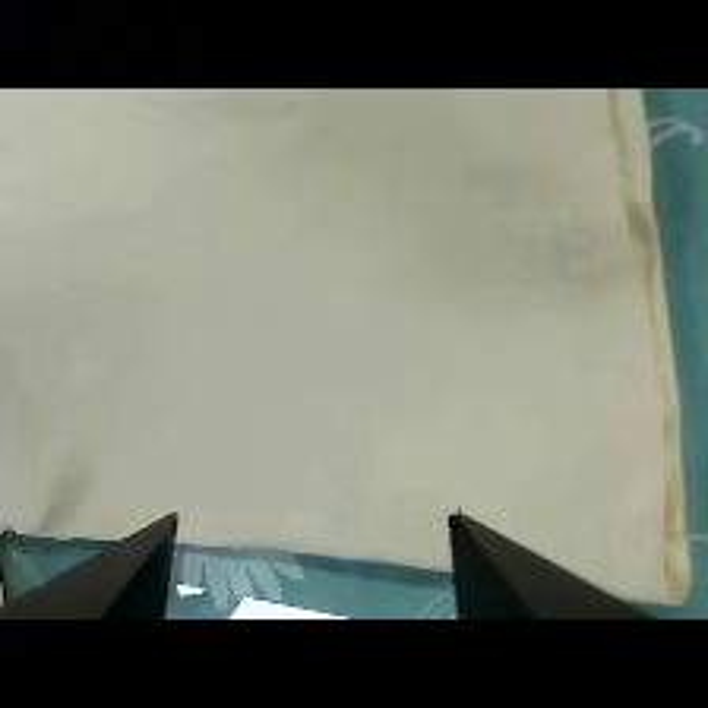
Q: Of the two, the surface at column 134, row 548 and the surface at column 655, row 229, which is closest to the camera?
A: surface at column 134, row 548
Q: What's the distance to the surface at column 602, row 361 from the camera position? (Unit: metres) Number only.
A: 0.226
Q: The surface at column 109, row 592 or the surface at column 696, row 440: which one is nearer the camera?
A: surface at column 109, row 592
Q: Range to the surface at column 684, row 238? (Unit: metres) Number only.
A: 0.203
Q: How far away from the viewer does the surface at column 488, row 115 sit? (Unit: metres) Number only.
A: 0.230
